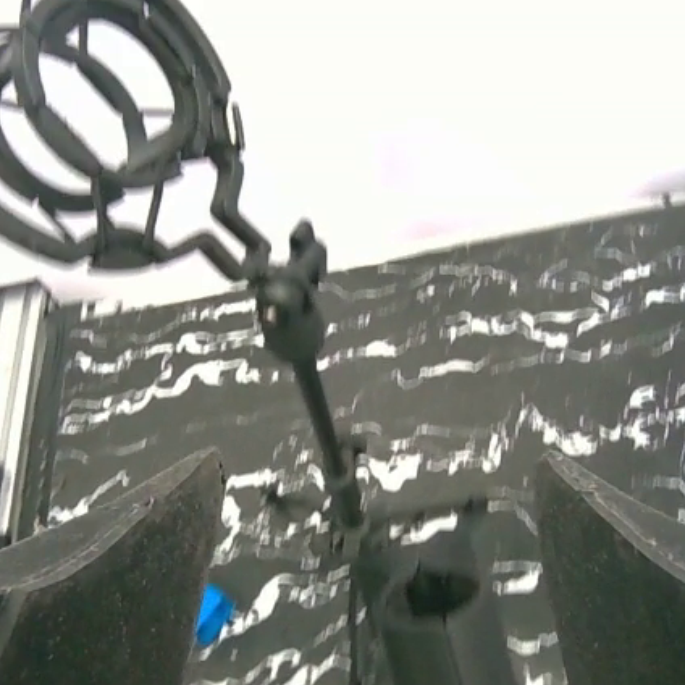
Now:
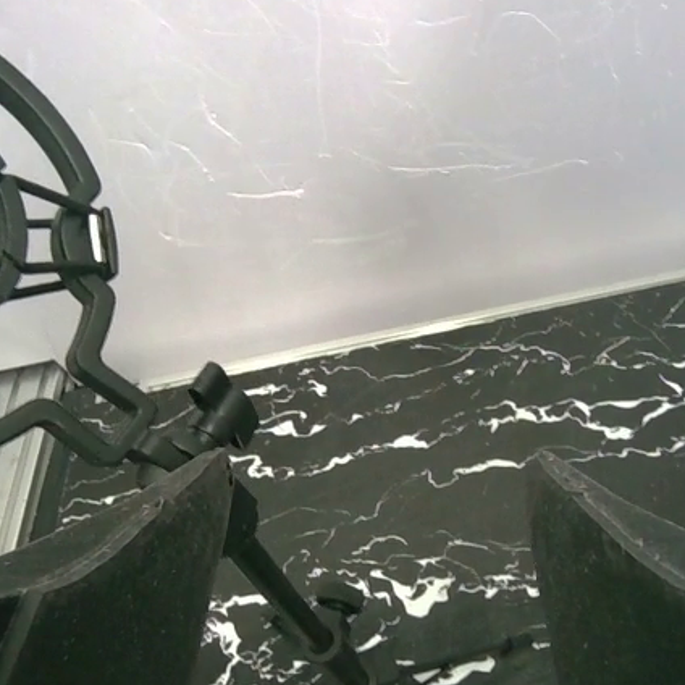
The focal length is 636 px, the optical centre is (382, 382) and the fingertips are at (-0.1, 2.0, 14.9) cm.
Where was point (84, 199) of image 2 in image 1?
[223, 96]
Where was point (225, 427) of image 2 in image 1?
[310, 269]
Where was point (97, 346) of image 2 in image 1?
[235, 199]
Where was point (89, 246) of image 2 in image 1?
[227, 128]
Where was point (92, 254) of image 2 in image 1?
[229, 134]
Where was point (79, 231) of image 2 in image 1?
[222, 118]
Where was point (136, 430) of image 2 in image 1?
[259, 261]
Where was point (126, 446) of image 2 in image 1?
[254, 271]
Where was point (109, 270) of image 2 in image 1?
[239, 145]
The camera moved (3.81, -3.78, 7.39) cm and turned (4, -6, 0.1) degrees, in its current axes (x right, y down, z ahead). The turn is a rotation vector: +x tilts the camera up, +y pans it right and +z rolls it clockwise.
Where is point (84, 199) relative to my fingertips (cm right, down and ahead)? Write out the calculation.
Match in image 1: (223, 96)
Lens distortion: small
With the camera's turn undone = (223, 96) rotated by (-4, 6, -0.1) degrees = (295, 153)
Shift in x = 295 - 84 = 211 px
Pixels from centre = 295 - 382 = -87 px
Depth = (focal length × move right - pixels from centre × move ahead) / shift = (636 × 3.81 - (-87) × 7.39) / 211 = (2423.16 - (-642.93)) / 211 = 3066.09 / 211 = 14.5 cm
Right of the camera = (x - centre x) × depth / focal length = (84 - 382) × 14.5 / 636 = -6.8 cm
Down from the camera = (y - centre y) × depth / focal length = (199 - 382) × 14.5 / 636 = -4.2 cm
Offset = (right, down, depth) - fingertips = (-6.8, -4.2, 14.5) - (-0.1, 2.0, 14.9) = (-6.7, -6.2, -0.4) cm
Would the fingertips close on that exact spot? no
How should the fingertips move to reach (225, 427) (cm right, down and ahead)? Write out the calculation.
Match in image 1: (310, 269)
Lens distortion: small
With the camera's turn undone = (310, 269) rotated by (-4, 6, -0.1) degrees = (377, 315)
Shift in x = 377 - 225 = 152 px
Pixels from centre = 377 - 382 = -5 px
Depth = (focal length × move right - pixels from centre × move ahead) / shift = (636 × 3.81 - (-5) × 7.39) / 152 = (2423.16 - (-36.95)) / 152 = 2460.11 / 152 = 16.2 cm
Right of the camera = (x - centre x) × depth / focal length = (225 - 382) × 16.2 / 636 = -4.0 cm
Down from the camera = (y - centre y) × depth / focal length = (427 - 382) × 16.2 / 636 = 1.1 cm
Offset = (right, down, depth) - fingertips = (-4.0, 1.1, 16.2) - (-0.1, 2.0, 14.9) = (-3.9, -0.9, 1.3) cm
Would the fingertips close on that exact spot? maybe
